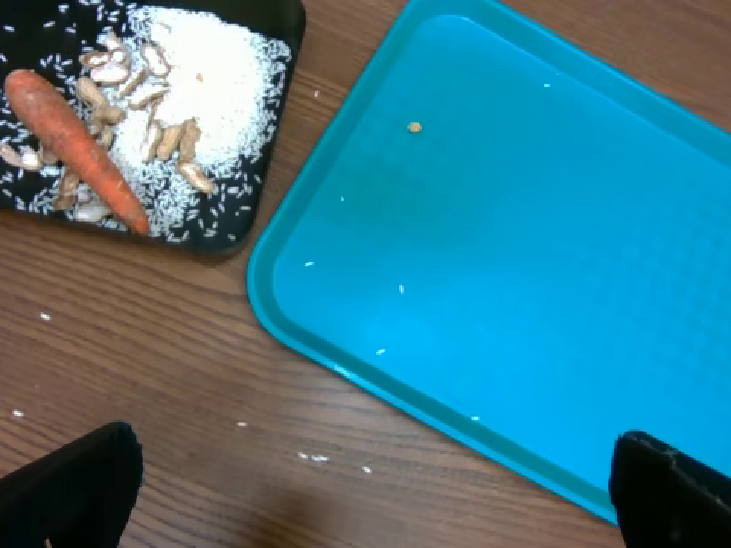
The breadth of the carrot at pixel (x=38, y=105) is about 0.022 m.
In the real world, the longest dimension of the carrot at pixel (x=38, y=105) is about 0.118 m.
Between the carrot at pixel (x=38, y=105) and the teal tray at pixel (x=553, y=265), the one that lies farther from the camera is the teal tray.
